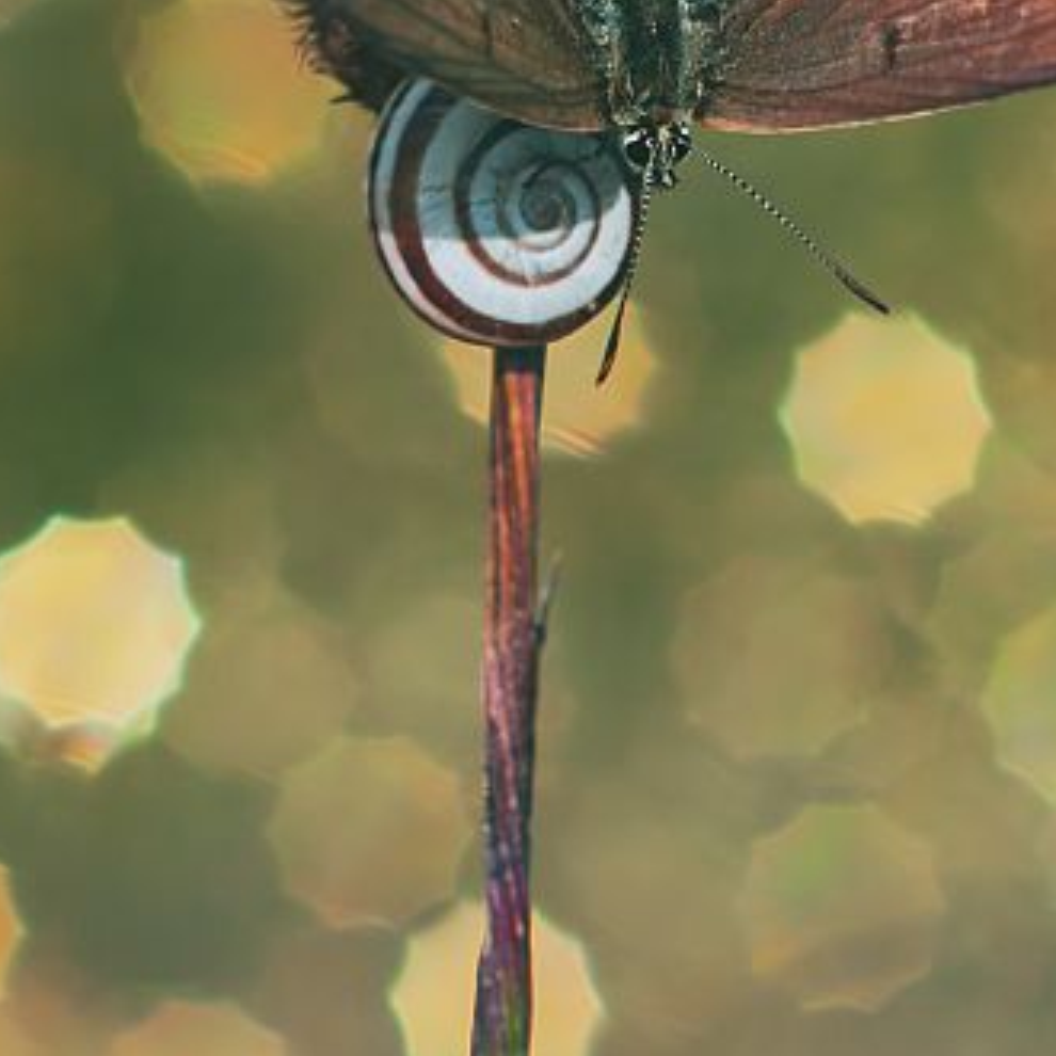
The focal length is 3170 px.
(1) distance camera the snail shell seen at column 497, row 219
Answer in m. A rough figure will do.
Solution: Approximately 0.11 m.
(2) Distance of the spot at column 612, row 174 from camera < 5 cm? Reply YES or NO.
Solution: NO
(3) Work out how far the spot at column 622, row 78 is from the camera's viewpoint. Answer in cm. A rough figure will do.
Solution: The depth is 11 cm.
